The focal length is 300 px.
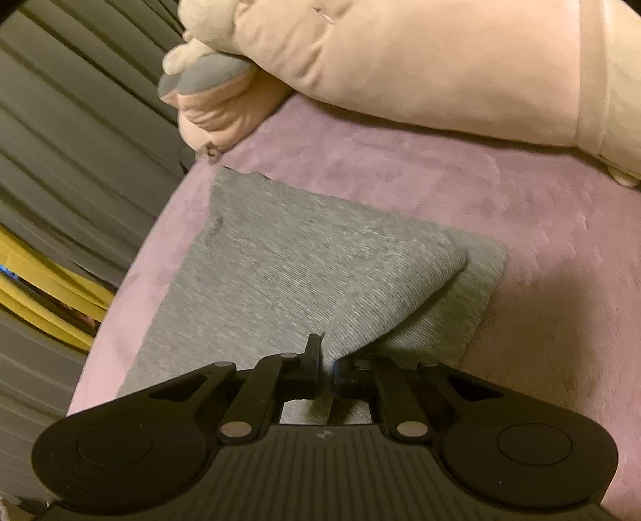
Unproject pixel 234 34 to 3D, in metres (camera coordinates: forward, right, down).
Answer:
(0.242, -0.107, -0.273)

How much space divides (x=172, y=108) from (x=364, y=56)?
3.997 feet

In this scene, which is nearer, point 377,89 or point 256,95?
point 377,89

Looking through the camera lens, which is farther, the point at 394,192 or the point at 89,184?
the point at 89,184

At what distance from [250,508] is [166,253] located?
48.2 cm

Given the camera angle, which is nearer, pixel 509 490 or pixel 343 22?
pixel 509 490

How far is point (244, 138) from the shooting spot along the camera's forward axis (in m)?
0.403

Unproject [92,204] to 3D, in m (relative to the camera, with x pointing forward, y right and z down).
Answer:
(0.882, -0.937, -0.276)

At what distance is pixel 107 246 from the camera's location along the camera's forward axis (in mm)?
973

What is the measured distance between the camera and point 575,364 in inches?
4.41

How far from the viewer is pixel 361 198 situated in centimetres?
23.1

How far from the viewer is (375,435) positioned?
56 mm

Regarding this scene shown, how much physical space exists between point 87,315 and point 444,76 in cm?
136.6

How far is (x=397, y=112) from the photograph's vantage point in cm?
21.4

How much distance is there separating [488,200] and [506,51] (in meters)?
0.104

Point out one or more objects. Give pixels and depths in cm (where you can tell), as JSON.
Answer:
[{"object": "grey-and-cream soft toy", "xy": [200, 72], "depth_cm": 29.8}, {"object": "pale pink pillow", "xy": [441, 68], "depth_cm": 15.1}, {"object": "pants", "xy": [281, 273]}, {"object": "cover", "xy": [521, 225], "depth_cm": 16.0}]

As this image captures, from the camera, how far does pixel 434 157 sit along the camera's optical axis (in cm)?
21.7

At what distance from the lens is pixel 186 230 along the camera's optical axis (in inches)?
16.73
